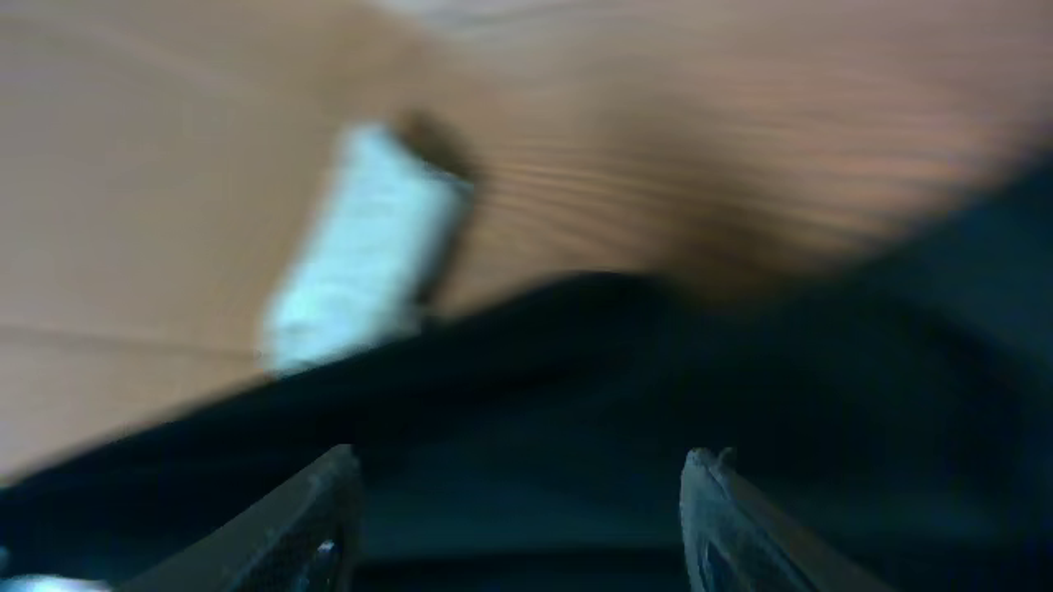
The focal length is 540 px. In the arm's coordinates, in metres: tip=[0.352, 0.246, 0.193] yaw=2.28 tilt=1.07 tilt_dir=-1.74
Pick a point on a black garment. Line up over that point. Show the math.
Black garment: at (933, 494)
Spot straight below the gripper: (875, 479)
Gap right in the image ≈ 0.016 m
Gap up in the image ≈ -0.004 m
Image right, in the arm's axes = (cos(yaw), sin(yaw)) = (cos(2.28), sin(2.28)) = (-0.651, 0.759)
Image up, in the arm's axes = (-sin(yaw), cos(yaw)) = (-0.759, -0.651)
Move = gap right · image right + gap up · image up = 0.016 · (-0.651, 0.759) + (-0.004) · (-0.759, -0.651) = (-0.007, 0.015) m
Goal = tip + move = (0.352, 0.246) + (-0.007, 0.015) = (0.345, 0.261) m
Length of the move = √((-0.007)² + 0.015²) = 0.017 m
Lined up before moving (within 0.02 m)? 0.017 < 0.02, so yes
